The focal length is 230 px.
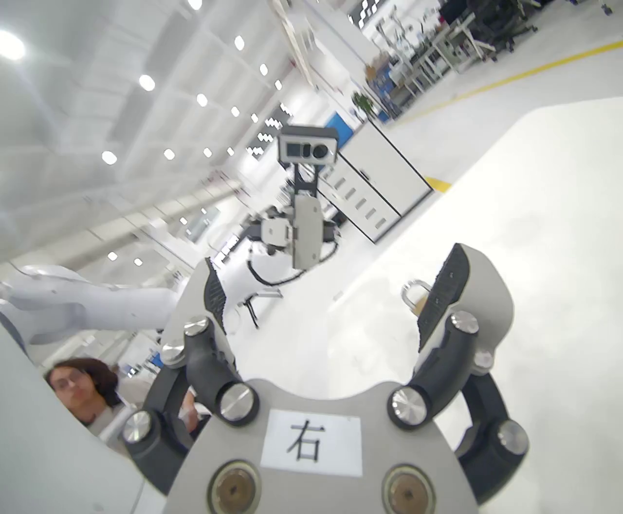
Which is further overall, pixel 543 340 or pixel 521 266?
pixel 521 266

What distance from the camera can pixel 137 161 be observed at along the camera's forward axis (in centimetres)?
414.5

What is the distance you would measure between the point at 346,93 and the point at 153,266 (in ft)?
21.385

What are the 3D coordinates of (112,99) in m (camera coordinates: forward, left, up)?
(2.921, 2.770, 2.033)

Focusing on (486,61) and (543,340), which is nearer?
(543,340)

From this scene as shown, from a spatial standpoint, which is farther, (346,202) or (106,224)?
(106,224)

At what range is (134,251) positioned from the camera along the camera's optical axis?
5.078m

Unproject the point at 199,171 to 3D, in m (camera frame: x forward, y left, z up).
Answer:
(6.106, 3.059, 2.030)

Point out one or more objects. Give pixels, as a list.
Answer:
- padlock [411, 294]

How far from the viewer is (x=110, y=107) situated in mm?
2975

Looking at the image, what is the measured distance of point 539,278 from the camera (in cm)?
22.4

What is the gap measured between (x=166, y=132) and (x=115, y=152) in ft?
3.382

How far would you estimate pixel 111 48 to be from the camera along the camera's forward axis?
2.422 meters

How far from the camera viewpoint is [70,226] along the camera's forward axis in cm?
371.6

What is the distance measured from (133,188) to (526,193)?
19.190ft

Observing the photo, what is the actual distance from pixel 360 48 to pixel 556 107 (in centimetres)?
646.8

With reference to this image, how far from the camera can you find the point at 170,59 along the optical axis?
3.213 metres

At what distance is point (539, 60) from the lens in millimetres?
2145
